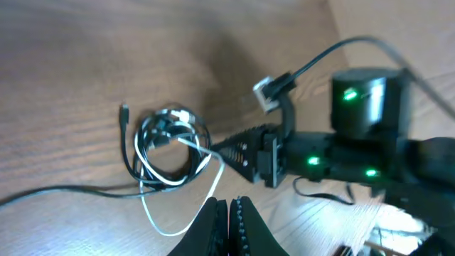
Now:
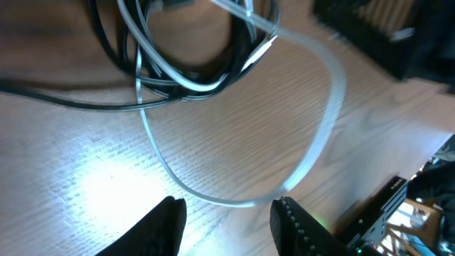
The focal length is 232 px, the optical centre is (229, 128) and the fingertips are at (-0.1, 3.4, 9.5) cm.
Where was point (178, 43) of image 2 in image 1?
[161, 162]
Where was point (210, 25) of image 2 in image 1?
[178, 152]
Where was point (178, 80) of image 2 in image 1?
[161, 179]
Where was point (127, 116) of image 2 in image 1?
[134, 202]
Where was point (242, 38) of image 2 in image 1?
[195, 156]
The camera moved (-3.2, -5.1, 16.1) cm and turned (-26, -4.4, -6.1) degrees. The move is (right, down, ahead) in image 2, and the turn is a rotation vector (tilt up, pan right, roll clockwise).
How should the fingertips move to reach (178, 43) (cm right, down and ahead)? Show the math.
Same point in image 1: (161, 162)
Lens distortion: small
Without the rotation = (161, 162) rotated by (26, 4.4, 6.1) degrees = (180, 48)
Parallax in y = 48 − 43 = 5 px, too small to triangulate
Depth ≈ 16.7 cm
Right of the camera = (x − centre x) × depth / focal length = (178 − 229) × 16.7 / 232 = -3.7 cm
Down from the camera = (y − centre y) × depth / focal length = (43 − 128) × 16.7 / 232 = -6.1 cm
Offset = (right, down, depth) − fingertips = (-3.7, -6.1, 16.7) − (-0.1, 3.4, 9.5) = (-3.6, -9.5, 7.2) cm
If I closed now, would that point be between the fingertips? no
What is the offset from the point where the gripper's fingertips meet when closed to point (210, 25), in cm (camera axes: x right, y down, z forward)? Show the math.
Same point in image 1: (178, 152)
Lens distortion: small
Without the rotation = (178, 152) rotated by (26, 4.4, 6.1) degrees = (198, 39)
Parallax in y = 39 − 25 = 14 px
Pixels from centre = 39 − 128 = -89 px
Depth = (focal length × move down − pixels from centre × move ahead) / parallax = (232 × (-5.1) − (-89) × 16.1) / 14 = (-1183.2 − (-1432.9)) / 14 = 249.7 / 14 = 17.8 cm
Right of the camera = (x − centre x) × depth / focal length = (210 − 229) × 17.8 / 232 = -1.5 cm
Down from the camera = (y − centre y) × depth / focal length = (25 − 128) × 17.8 / 232 = -7.9 cm
Offset = (right, down, depth) − fingertips = (-1.5, -7.9, 17.8) − (-0.1, 3.4, 9.5) = (-1.4, -11.3, 8.3) cm
If I closed now, would that point be between the fingertips? no
